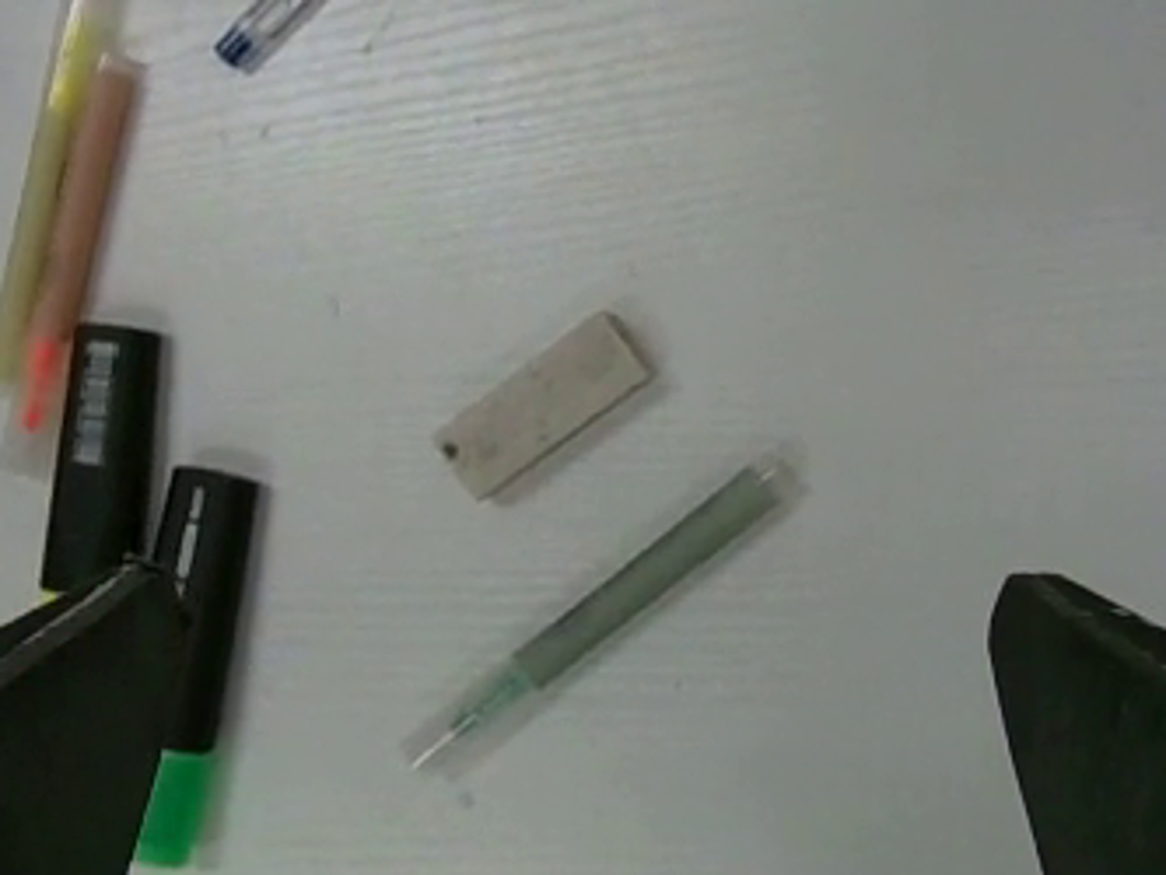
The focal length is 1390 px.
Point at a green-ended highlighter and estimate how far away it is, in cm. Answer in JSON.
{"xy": [204, 544], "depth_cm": 35.7}
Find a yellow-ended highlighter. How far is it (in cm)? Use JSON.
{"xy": [92, 8], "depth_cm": 37.5}
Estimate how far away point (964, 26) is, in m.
0.319
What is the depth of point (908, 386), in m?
0.322
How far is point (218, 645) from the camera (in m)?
0.360
